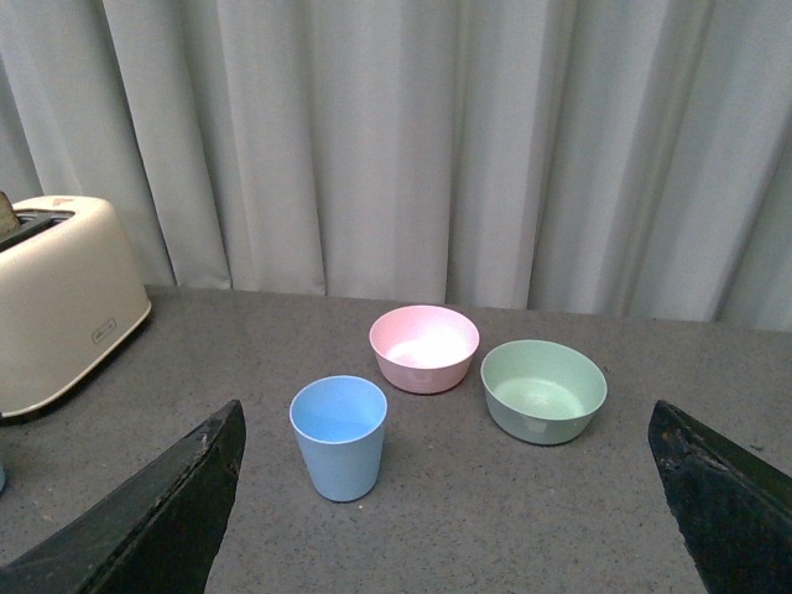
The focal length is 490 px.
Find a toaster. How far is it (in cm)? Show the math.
Position in the image: (72, 291)
Opposite edges: (75, 197), (75, 383)
Apparent size = 383 − 197 = 186 px
Physical size ≈ 21.4 cm
Depth = focal length × physical size ÷ apparent size = 490 × 21.4 ÷ 186 = 56.4 cm
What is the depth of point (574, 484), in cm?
42.5
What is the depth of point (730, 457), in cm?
8.0
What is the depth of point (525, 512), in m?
0.40
